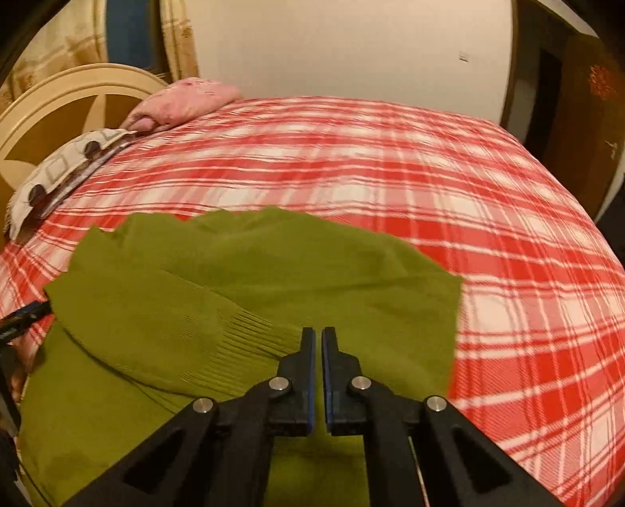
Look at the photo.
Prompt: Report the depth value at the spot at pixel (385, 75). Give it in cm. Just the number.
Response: 137.2

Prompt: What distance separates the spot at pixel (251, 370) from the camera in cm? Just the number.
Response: 15.0

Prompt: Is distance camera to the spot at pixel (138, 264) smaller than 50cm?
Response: yep

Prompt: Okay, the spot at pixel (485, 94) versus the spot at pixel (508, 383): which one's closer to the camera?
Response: spot at pixel (508, 383)

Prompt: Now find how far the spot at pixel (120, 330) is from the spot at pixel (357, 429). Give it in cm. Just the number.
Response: 21.6

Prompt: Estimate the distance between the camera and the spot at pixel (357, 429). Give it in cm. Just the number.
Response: 6.4

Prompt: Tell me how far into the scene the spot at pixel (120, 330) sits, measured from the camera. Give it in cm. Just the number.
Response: 16.5

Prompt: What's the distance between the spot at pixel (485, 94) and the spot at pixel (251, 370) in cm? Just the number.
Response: 230.2

